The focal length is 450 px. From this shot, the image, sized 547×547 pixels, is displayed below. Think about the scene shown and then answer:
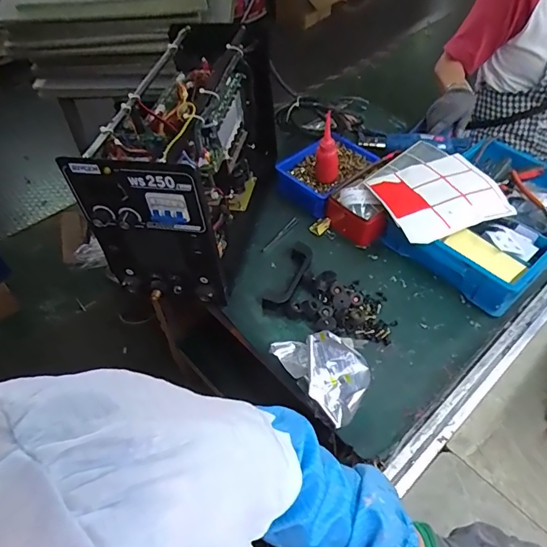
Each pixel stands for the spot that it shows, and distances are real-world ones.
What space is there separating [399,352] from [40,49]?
1.27 metres

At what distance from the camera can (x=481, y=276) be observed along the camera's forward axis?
0.78m

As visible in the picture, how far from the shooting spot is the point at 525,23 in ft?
3.71

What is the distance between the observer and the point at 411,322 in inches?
31.16

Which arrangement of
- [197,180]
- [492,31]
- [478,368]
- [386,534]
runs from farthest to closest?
[492,31] → [478,368] → [197,180] → [386,534]

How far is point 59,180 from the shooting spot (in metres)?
2.02

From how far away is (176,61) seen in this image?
2.706 feet

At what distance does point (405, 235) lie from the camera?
82.0 centimetres

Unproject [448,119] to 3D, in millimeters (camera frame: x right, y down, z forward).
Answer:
(424, -372, 1078)

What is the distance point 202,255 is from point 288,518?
1.412ft

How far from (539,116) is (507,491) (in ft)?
3.57

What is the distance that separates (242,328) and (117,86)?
38.75 inches

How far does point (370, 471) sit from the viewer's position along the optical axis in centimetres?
43.5

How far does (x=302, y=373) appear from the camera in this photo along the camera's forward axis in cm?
70.5

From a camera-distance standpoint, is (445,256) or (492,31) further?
(492,31)

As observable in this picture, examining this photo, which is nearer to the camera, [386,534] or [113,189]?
[386,534]

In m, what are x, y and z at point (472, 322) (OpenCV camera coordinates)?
(0.353, 0.086, 0.790)

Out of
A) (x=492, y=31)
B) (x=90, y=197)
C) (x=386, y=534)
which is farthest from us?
(x=492, y=31)

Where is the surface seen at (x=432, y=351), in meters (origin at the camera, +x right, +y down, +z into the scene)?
(0.270, 0.133, 0.755)

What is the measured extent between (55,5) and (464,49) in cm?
115.6

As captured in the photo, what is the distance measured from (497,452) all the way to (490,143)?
656mm

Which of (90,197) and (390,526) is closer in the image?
(390,526)

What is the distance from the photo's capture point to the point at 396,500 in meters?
0.41
